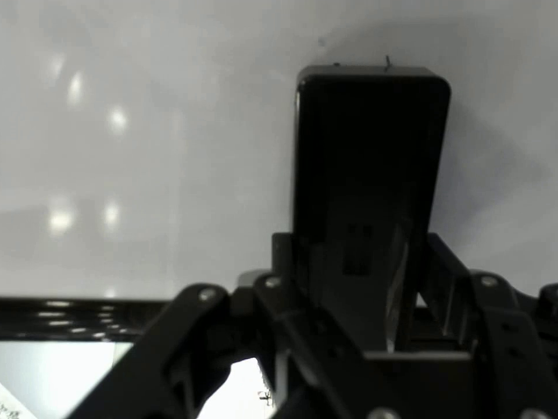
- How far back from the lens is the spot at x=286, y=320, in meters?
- 0.099 m.
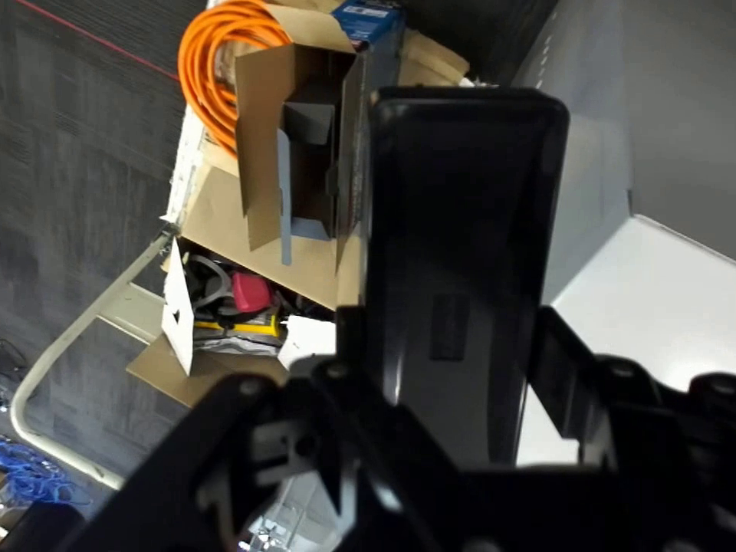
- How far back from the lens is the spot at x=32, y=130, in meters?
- 1.543 m.
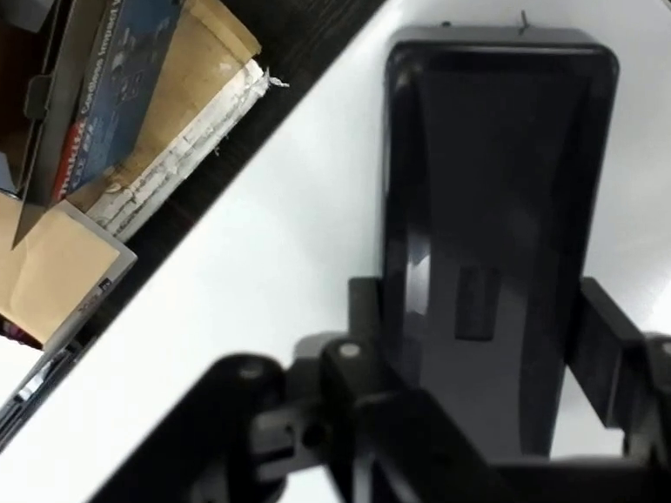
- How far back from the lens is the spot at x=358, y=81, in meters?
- 0.160 m.
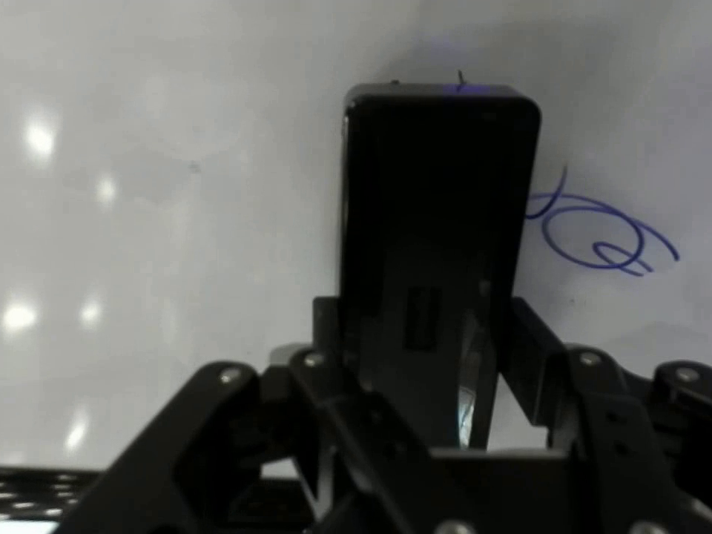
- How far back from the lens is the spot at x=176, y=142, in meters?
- 0.167 m.
